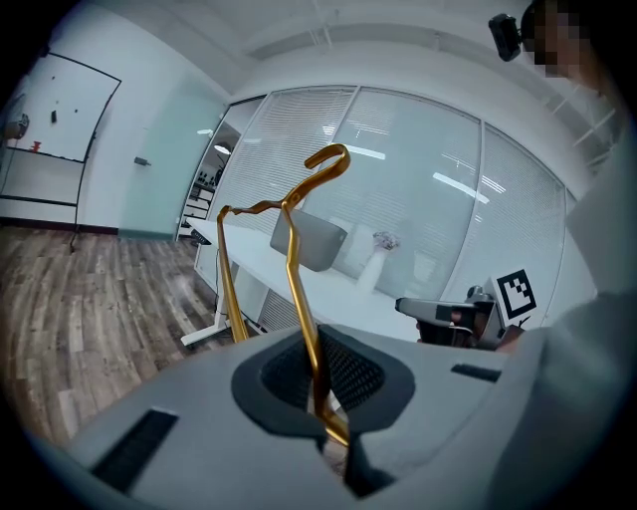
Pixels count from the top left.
### Estimate the distance that separates the spot at pixel (226, 124) and the spot at pixel (387, 235). (Unit: mm) Leave out the unit.
2899

### I'd like the distance from the camera to the spot at pixel (239, 277). (Unit: mm) Leave out the unit.
1242

### How much distance separates the camera from the spot at pixel (299, 215)? (Unit: mm) Leave out the unit.
735

### In terms of depth, which comes first from the camera: the spot at pixel (209, 218) or the spot at pixel (387, 235)?
spot at pixel (387, 235)

### From the camera, how far is the spot at pixel (416, 257)? (Unit: mm) Leave out the unit.
831

### quick check: the spot at pixel (440, 246) or the spot at pixel (226, 124) closer to cam?
spot at pixel (440, 246)

